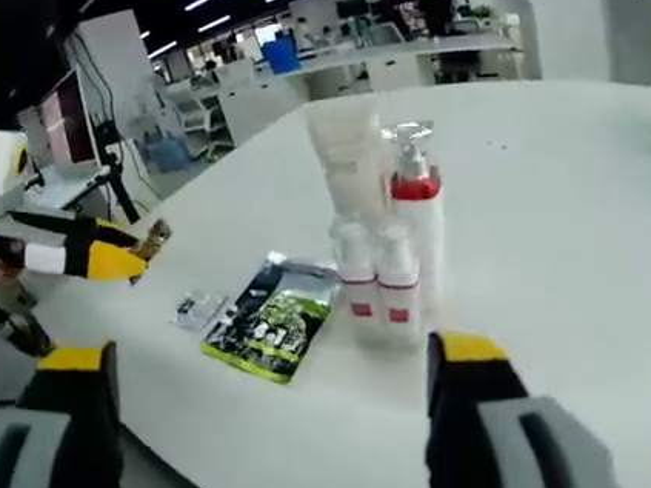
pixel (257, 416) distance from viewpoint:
23.7 cm
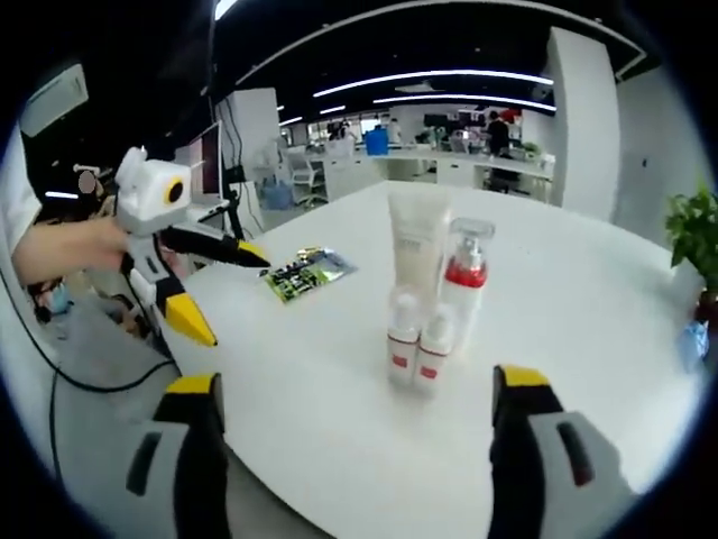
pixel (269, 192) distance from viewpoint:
340.7 cm
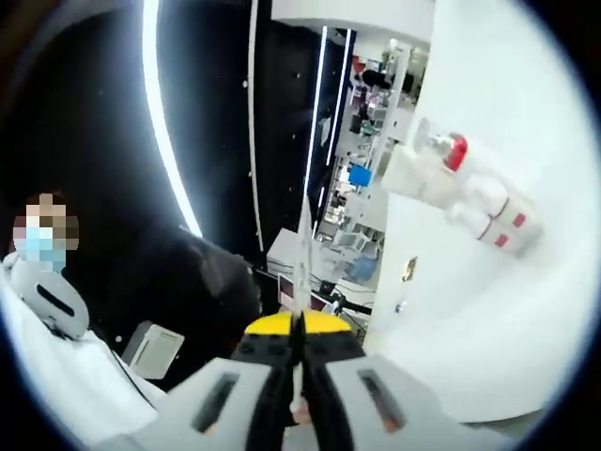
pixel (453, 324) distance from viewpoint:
19.2 cm
